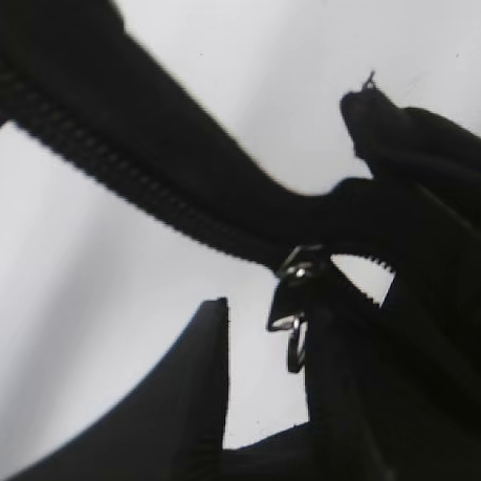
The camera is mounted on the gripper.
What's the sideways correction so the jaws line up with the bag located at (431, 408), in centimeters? 2.3 right
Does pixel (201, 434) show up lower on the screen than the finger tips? yes
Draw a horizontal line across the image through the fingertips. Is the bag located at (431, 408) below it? yes
